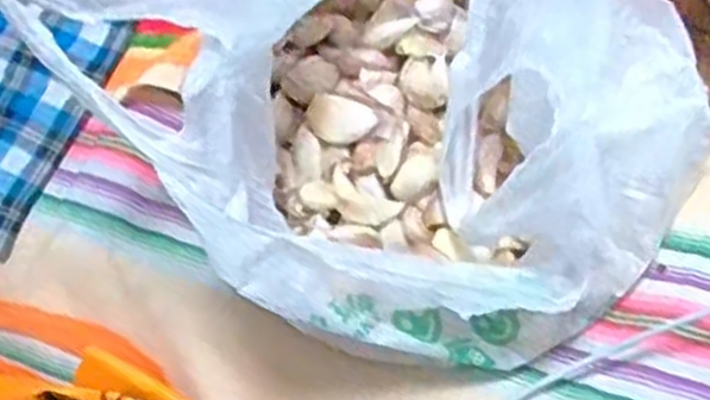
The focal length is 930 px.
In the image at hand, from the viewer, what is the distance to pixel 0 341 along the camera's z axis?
507 mm

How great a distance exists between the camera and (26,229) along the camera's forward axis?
502 mm

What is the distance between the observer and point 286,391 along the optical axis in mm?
456

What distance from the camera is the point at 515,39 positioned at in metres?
0.378

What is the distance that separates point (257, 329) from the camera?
1.500ft

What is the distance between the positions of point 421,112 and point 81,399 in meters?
0.212

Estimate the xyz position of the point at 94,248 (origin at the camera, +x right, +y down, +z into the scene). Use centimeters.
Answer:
(-13.3, 2.6, 48.3)

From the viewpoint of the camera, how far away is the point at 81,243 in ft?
1.595

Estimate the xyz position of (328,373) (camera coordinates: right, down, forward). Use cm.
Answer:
(-1.3, 8.4, 44.8)

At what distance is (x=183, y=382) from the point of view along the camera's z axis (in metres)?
0.467

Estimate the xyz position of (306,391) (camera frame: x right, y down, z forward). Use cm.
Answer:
(-2.4, 9.4, 45.2)

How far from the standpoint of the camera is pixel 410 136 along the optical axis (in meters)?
0.442

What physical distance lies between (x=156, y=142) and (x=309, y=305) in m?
0.082

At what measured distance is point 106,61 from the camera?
53.8 cm
